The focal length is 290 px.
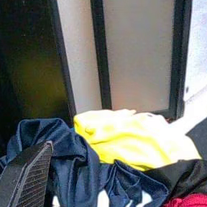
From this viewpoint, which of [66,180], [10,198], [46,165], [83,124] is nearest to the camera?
[10,198]

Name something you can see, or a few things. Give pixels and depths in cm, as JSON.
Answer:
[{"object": "yellow garment", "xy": [128, 137], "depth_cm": 43.8}]

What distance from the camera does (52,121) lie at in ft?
1.436

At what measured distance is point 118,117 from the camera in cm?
48.2

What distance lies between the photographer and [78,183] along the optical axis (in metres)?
0.389

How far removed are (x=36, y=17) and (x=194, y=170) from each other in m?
0.316

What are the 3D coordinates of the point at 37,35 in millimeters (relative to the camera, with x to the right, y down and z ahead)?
(-101, -104, 455)

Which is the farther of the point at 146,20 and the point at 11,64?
the point at 146,20

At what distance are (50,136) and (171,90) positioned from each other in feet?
3.061

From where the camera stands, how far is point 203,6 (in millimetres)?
1145

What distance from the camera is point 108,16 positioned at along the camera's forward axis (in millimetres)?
1008

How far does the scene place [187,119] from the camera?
1.341m

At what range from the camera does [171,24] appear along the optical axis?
3.604ft

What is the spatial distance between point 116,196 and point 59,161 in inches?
3.69

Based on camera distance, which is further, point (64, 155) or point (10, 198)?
point (64, 155)

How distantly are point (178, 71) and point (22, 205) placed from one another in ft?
3.915

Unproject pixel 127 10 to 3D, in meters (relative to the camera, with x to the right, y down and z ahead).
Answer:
(0.083, -0.319, 1.009)

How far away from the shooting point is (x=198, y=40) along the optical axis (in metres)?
1.215
